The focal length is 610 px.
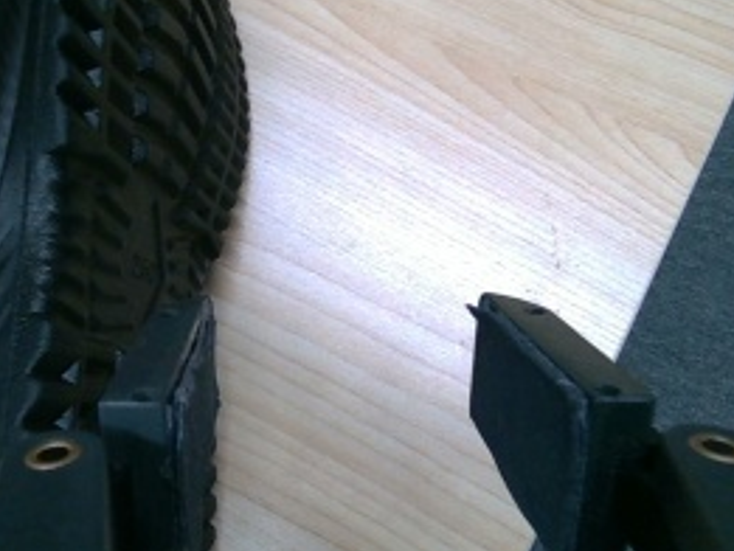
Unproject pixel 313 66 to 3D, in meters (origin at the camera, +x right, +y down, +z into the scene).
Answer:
(-0.022, -0.082, 0.241)

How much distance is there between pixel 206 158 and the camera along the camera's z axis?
0.19 metres

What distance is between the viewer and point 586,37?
0.25 meters

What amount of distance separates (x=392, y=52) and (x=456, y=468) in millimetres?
157

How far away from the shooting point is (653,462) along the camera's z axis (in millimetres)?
72

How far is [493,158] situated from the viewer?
22.9 cm

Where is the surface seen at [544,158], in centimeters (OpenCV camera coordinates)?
(6.3, -4.2, 23.0)

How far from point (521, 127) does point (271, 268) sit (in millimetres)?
106

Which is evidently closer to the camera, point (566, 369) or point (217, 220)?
point (566, 369)

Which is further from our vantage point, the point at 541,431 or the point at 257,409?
the point at 257,409

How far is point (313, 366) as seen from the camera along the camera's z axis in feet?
0.66

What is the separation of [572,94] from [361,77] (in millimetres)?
79

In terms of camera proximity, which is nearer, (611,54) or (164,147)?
(164,147)

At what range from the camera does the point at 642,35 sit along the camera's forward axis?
0.25 metres

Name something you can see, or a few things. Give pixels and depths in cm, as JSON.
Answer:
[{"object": "treaded sole", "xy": [108, 172], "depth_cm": 13.7}]

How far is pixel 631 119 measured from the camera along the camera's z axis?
0.776 feet

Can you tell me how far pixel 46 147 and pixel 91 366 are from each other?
4.7 cm

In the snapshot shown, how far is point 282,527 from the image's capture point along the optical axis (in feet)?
0.60
